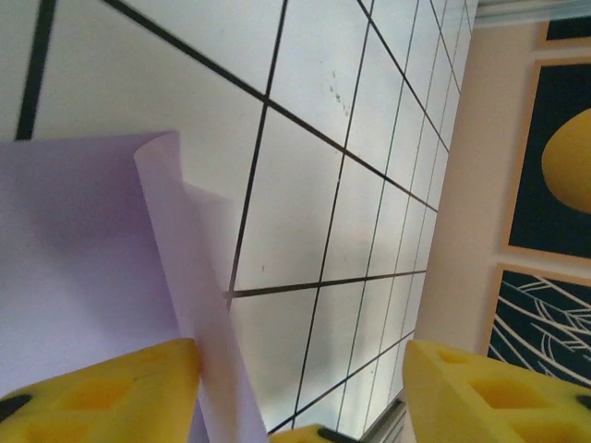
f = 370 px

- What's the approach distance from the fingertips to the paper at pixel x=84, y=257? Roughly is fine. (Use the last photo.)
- 32 mm.
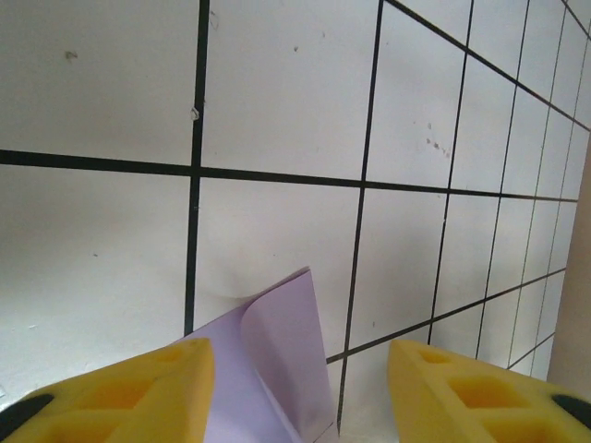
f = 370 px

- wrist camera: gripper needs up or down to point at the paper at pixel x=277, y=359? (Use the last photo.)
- Down.
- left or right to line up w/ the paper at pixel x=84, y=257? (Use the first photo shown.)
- Left.
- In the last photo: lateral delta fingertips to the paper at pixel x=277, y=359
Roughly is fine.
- 10 mm left.
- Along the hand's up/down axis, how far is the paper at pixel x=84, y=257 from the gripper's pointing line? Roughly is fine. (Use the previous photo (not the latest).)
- 10 mm up.
